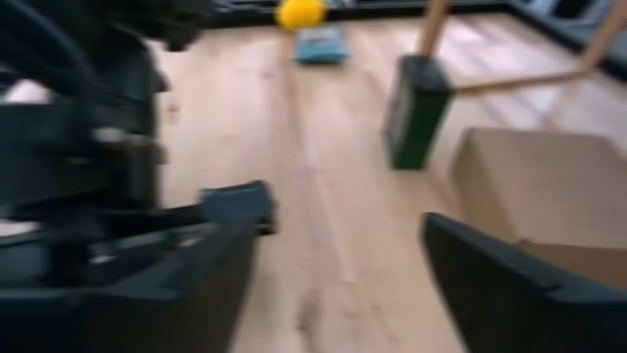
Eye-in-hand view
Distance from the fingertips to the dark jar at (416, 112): 15.9 centimetres.
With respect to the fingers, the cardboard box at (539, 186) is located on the right.
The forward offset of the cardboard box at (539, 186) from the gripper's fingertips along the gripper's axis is 9.0 centimetres.
